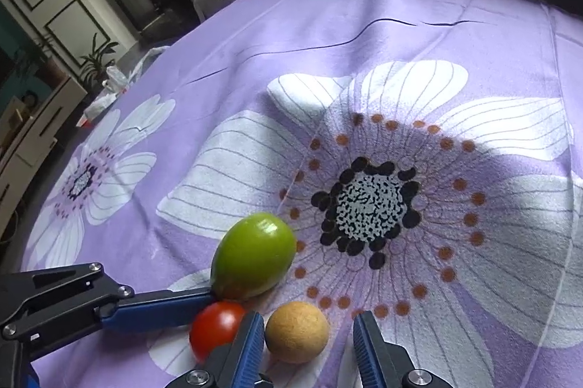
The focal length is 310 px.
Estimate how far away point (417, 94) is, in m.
0.146
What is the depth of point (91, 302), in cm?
11.2
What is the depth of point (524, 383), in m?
0.087
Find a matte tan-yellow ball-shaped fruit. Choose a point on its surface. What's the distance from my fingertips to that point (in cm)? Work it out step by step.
Where the fingertips would meet: pixel (313, 325), depth ≈ 12.9 cm
Matte tan-yellow ball-shaped fruit: pixel (297, 329), depth ≈ 11.1 cm
Forward = object depth - fingertip depth = 11.1 - 12.9 = -1.8 cm
Right of the fingertips ≈ -0.6 cm
Down from the fingertips ≈ -0.3 cm
Total distance = sqrt(forward^2 + right^2 + down^2) = sqrt((-1.8)^2 + (-0.6)^2 + (-0.3)^2) = 1.9 cm
